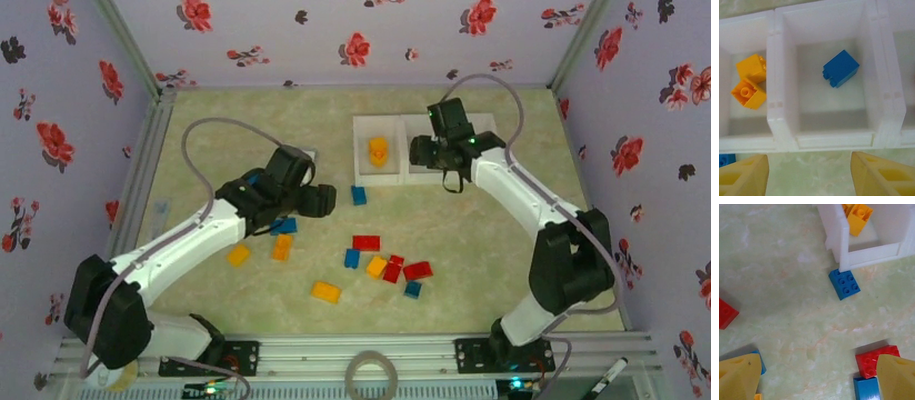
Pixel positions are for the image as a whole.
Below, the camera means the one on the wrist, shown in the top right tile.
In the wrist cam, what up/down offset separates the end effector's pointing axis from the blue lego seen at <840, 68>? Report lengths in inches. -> up by 0.7
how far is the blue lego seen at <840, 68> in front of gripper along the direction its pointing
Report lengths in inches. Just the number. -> 5.7
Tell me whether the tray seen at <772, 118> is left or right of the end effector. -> left
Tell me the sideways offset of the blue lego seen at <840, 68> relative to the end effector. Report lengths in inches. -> right by 1.8
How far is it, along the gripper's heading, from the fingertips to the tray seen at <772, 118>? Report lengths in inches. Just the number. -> 3.1
